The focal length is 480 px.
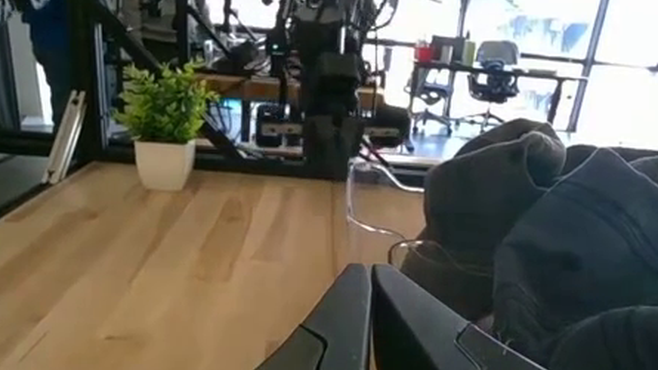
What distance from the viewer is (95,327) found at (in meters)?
0.369

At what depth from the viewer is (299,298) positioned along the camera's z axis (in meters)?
0.435

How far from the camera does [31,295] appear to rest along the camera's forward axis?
0.401m

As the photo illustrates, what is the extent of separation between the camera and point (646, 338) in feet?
0.672

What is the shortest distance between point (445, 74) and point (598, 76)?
4.294 feet

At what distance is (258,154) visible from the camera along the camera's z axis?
0.766m

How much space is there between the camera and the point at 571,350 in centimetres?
22.2

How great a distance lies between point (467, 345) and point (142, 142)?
1.996 feet

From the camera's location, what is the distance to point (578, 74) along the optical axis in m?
4.087

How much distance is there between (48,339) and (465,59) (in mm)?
3920

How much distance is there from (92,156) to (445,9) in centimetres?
390.8

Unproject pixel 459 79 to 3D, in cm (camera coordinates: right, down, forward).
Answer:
(105.9, -85.5, 393.1)

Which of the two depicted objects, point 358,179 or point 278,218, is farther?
point 358,179

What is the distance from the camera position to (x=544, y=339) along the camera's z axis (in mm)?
240

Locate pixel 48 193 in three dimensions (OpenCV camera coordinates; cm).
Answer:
(-35.7, 1.1, 61.2)

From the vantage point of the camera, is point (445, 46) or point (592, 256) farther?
point (445, 46)

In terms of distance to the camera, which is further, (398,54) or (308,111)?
(398,54)

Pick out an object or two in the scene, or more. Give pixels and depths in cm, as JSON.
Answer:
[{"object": "hats", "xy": [604, 240], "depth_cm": 24.9}]
